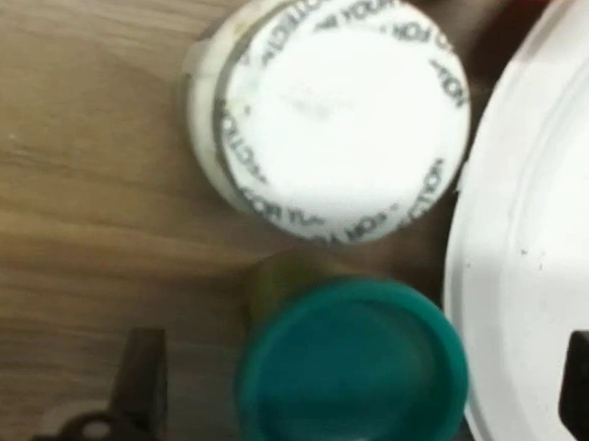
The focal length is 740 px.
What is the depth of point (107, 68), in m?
0.19
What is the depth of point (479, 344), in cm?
20.0
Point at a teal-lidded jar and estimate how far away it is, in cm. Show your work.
Position in the image: (350, 388)
Opposite edges: (235, 388), (466, 388)
Apparent span = 466 − 235 = 231 px
Physical span ≈ 5.1 cm
Distance = focal length × physical span ÷ apparent span = 740 × 5.1 ÷ 231 = 16.3 cm
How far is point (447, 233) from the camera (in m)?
0.21
